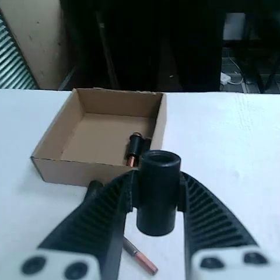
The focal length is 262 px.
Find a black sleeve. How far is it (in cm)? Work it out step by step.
Position in the image: (157, 203)
Opposite edges: (156, 236), (161, 151)
Size in the image = √((161 - 156)² + (236 - 151)²) = 85 px
Actual size ≈ 4.5 cm
Depth = focal length × actual size / size in the image = 262 × 4.5 / 85 = 13.9 cm
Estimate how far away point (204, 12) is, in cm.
77.0
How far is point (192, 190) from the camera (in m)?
0.125
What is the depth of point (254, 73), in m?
1.649
